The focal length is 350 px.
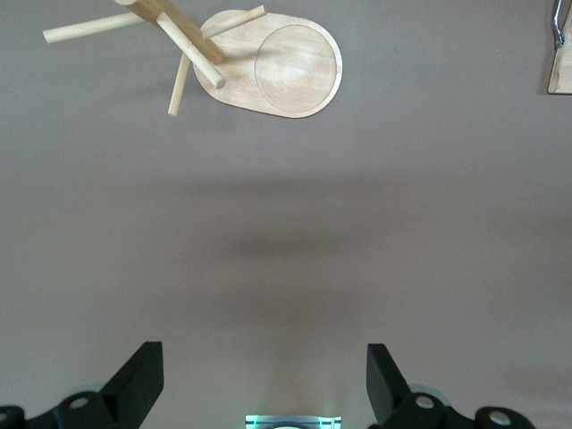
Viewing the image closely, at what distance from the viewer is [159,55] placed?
1.638 ft

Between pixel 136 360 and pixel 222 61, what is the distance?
0.460 m

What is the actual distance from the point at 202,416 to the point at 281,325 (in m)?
0.272

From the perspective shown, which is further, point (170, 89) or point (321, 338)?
point (321, 338)

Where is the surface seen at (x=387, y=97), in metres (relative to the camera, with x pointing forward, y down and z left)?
(0.516, -0.180, -0.147)

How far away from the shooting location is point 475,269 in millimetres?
599

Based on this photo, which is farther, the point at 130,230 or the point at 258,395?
the point at 258,395

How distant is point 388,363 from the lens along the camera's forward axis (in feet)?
0.423

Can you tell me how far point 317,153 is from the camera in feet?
1.774

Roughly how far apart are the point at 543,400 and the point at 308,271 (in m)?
0.550

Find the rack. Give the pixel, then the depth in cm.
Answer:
(269, 67), 49.7 cm

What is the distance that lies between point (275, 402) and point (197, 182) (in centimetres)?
46.3

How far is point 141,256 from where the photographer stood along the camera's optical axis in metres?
0.593

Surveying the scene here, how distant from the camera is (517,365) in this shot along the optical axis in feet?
2.163

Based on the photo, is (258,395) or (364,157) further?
(258,395)

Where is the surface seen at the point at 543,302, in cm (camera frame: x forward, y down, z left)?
(61.8, 15.1, -45.9)

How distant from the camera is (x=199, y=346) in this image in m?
0.649

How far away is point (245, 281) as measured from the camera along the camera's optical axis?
23.93 inches
